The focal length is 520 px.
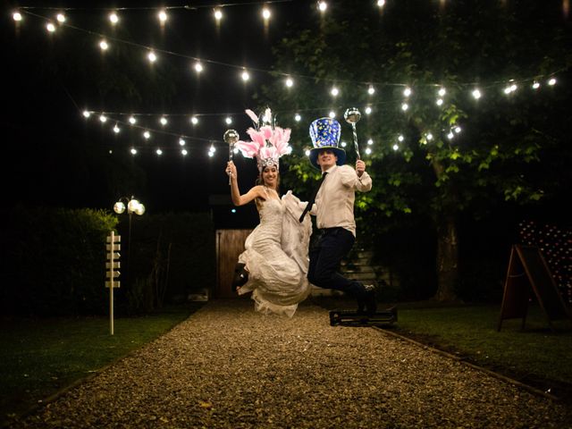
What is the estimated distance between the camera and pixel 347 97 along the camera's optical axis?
9.84m

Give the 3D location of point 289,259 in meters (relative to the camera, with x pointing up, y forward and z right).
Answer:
(-0.39, 4.53, 0.03)

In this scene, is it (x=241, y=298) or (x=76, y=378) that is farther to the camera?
(x=241, y=298)

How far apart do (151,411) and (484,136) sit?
8.20 metres

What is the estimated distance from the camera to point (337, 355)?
514cm

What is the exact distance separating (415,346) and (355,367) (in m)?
1.30

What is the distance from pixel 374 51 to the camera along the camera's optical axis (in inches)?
396

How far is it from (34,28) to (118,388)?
29.8 ft

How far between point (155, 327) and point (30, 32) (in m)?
6.68

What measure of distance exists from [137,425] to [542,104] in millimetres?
9039

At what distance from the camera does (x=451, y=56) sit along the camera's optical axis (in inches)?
356

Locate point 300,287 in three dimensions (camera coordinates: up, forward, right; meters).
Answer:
(-0.62, 4.49, 0.13)

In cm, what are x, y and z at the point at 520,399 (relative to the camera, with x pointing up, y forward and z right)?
(-118, 336, 150)

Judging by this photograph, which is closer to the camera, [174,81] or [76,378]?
[76,378]

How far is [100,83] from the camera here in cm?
1087

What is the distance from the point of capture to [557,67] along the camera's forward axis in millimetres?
8711

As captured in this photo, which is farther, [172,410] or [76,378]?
[76,378]

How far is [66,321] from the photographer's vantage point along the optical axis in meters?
8.93

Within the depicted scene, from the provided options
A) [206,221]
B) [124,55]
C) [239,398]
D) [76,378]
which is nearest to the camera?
[239,398]

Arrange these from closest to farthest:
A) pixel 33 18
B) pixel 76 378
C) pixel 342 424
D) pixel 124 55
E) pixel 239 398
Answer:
pixel 342 424, pixel 239 398, pixel 76 378, pixel 33 18, pixel 124 55

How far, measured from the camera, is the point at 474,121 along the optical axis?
31.6 ft

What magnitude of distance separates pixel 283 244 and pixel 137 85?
828cm

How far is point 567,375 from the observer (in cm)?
403
